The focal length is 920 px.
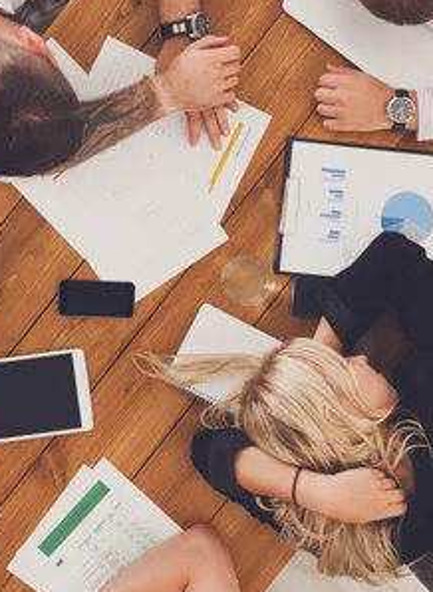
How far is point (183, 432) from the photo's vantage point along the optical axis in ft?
6.46

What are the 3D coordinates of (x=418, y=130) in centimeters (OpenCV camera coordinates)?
(42, -35, 195)

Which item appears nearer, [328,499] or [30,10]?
[328,499]

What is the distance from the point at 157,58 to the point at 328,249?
55cm

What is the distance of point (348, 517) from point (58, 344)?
2.31ft

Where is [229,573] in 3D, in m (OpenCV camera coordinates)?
(0.03, 0.58, 1.91)

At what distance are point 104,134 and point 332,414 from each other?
2.45 ft

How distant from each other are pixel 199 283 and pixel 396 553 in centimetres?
70

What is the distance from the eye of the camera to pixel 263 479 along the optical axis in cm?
188

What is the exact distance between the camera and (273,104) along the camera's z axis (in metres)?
1.99

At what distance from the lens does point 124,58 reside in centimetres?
200

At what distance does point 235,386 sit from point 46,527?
20.0 inches

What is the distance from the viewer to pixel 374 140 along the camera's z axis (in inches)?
78.3

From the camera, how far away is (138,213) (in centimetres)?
198

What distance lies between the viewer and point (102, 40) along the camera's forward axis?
200 cm

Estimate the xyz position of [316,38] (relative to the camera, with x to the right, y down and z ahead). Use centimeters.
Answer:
(22, -56, 200)

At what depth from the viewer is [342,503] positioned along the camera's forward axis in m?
1.84

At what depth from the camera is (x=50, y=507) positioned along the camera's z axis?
196 cm

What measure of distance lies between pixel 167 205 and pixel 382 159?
1.54 ft
